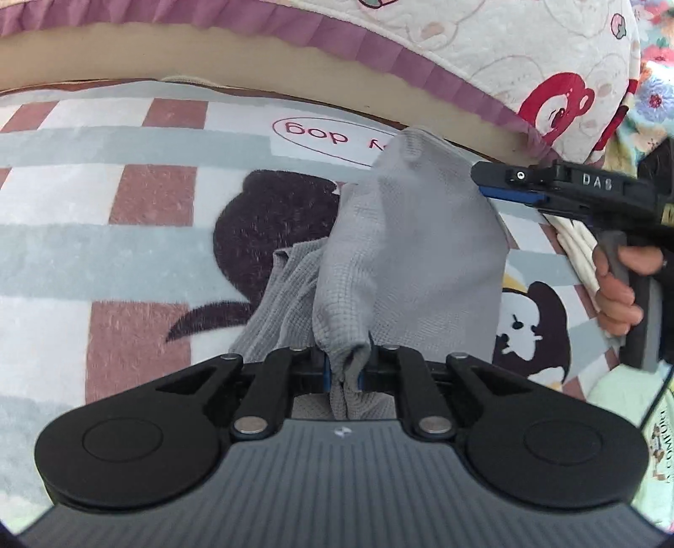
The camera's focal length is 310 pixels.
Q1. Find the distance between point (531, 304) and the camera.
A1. Roughly 34.1 cm

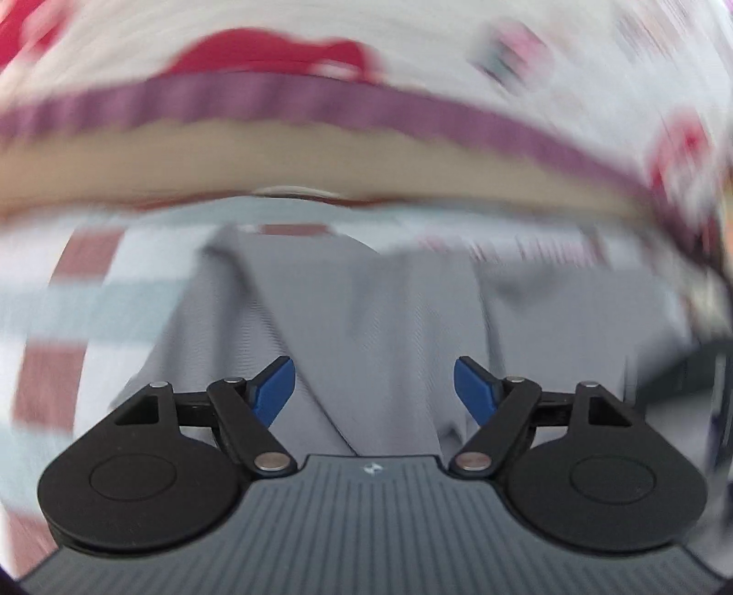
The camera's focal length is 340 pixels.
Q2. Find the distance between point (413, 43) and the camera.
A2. Roughly 23.7 cm

